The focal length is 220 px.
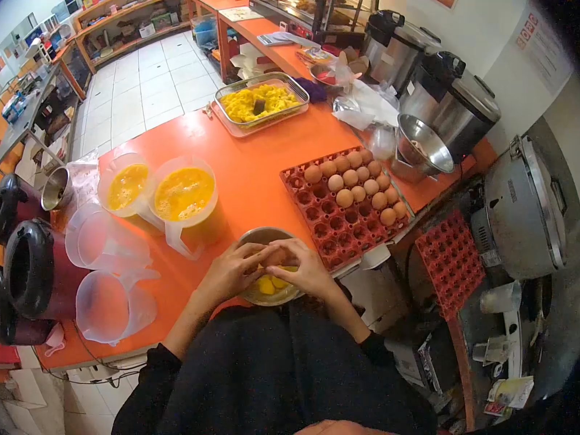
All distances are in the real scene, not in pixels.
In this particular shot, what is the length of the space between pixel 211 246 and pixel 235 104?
46.9 centimetres

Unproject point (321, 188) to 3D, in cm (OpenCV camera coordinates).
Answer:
(8.5, -7.5, 58.3)

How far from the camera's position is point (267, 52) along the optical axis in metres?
0.97

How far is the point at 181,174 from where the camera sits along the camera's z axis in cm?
38.5

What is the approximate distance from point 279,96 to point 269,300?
67.0cm

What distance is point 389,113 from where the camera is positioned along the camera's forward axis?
71.3 cm

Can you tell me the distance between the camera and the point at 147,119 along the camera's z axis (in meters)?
1.67

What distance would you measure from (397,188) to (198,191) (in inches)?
23.69

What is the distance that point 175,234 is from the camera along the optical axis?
1.101 feet

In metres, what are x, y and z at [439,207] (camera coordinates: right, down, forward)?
(0.563, -0.035, 0.697)

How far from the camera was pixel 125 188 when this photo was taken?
1.190 feet

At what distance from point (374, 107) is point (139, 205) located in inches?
31.93

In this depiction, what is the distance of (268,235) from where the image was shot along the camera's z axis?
1.584 ft

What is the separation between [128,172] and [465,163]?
1.31 meters

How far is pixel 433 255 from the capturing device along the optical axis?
585 mm

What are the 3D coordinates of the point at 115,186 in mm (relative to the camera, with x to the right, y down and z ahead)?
(-365, -66, 361)

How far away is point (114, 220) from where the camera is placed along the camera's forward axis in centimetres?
35.0

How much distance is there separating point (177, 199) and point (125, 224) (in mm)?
150
